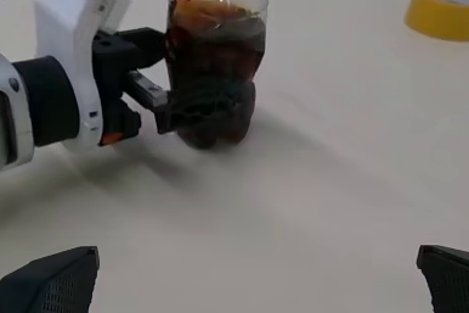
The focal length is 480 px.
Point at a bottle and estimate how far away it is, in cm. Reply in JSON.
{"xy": [218, 14], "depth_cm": 29.0}
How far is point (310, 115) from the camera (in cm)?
41.0
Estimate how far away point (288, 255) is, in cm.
28.6
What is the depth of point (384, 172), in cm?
35.7
